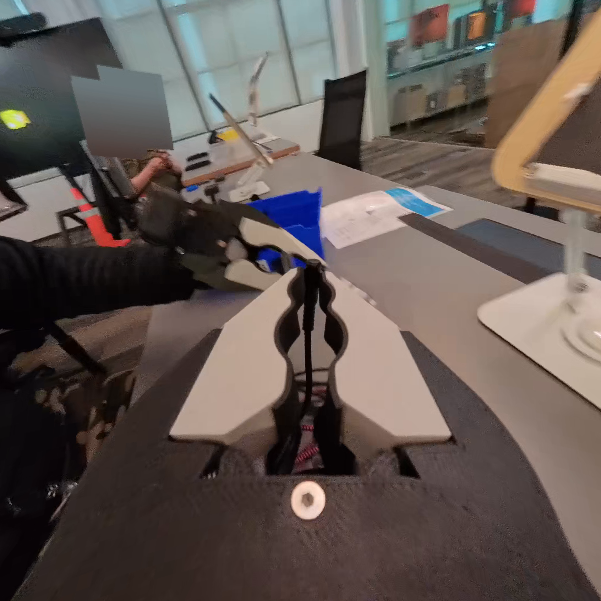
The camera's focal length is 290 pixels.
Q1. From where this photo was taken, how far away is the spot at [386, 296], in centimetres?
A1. Approx. 45.0 centimetres

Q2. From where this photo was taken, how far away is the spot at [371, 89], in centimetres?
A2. Approx. 453.0 centimetres

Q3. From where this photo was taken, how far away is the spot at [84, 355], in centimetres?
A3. Approx. 83.4 centimetres

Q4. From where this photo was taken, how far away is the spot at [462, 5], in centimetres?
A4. Approx. 412.1 centimetres

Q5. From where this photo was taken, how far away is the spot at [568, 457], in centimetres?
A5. Approx. 22.7 centimetres

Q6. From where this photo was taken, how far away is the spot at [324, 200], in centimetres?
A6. Approx. 91.7 centimetres

